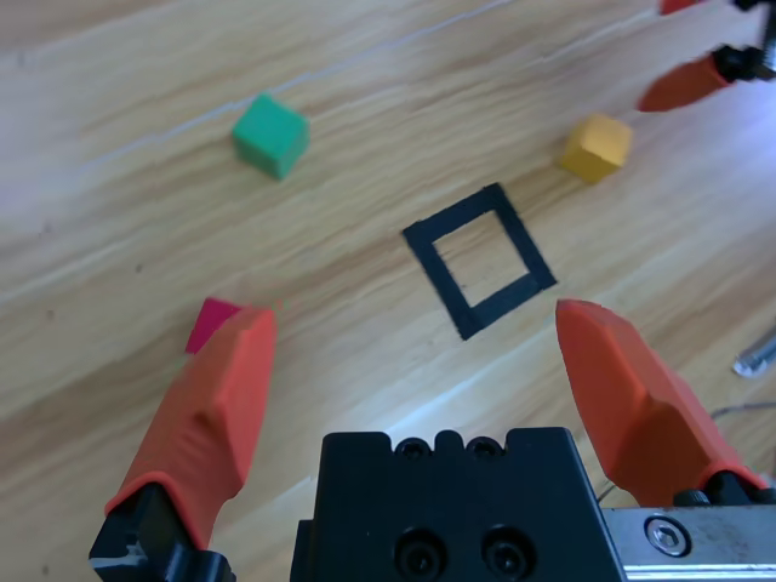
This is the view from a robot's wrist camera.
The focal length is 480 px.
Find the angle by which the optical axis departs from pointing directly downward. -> 15 degrees.
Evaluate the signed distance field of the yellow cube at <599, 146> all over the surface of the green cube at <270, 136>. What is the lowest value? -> 9 in.
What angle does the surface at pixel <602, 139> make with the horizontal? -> 1 degree.
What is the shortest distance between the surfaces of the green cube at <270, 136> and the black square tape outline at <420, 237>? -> 4 in.
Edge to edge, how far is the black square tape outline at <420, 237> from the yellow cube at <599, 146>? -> 2 in.
